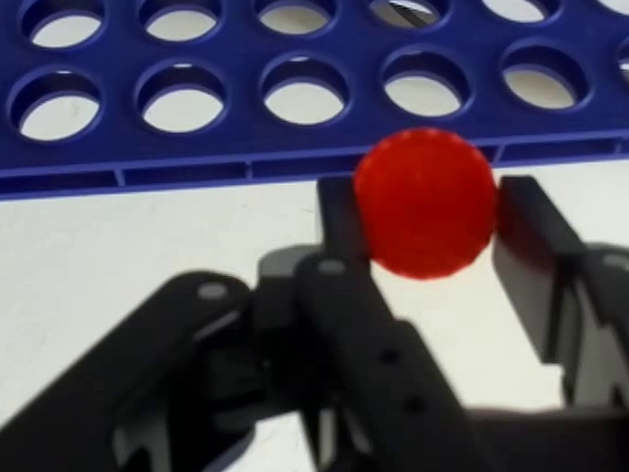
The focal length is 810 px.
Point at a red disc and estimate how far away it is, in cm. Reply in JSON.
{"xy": [425, 188], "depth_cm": 17.1}
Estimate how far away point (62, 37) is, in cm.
25.3
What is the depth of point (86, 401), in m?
0.095
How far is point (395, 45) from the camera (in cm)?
23.8
